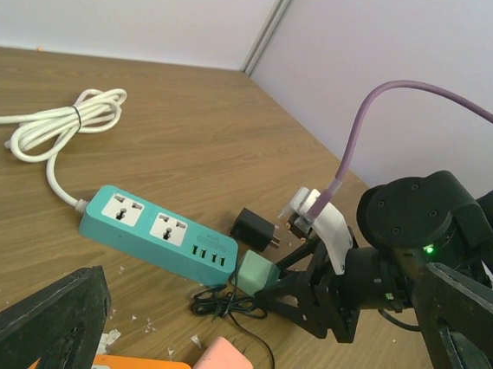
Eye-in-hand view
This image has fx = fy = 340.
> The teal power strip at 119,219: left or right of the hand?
left
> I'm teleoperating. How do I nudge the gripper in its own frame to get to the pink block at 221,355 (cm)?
3.1 centimeters left; 19.2 centimeters down; 11.4 centimeters forward
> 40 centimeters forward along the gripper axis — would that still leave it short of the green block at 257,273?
no
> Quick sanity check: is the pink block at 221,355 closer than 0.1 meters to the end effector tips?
no
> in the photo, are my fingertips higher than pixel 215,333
yes
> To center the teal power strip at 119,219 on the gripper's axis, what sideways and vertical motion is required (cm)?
13.6 centimeters left; 11.9 centimeters down
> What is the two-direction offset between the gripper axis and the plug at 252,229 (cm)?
0.7 centimeters left; 18.1 centimeters down
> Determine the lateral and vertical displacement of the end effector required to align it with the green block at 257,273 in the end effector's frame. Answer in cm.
0.1 centimeters left; 19.3 centimeters down
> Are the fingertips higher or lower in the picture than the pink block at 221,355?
higher
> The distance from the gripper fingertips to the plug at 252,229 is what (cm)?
32.8 centimeters
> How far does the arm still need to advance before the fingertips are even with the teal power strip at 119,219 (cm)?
20.4 centimeters
